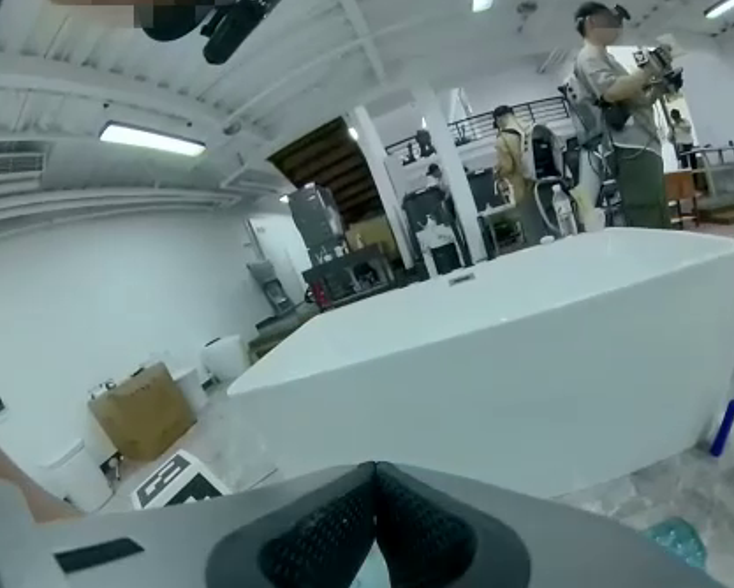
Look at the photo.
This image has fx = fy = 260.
What's the camera's distance to pixel (159, 314)?

2.92 m

Which is closer to the camera if you compare pixel (203, 224) and pixel (613, 446)?

Pixel (613, 446)

Depth of pixel (382, 187) minus depth of pixel (499, 201)?

0.63 m

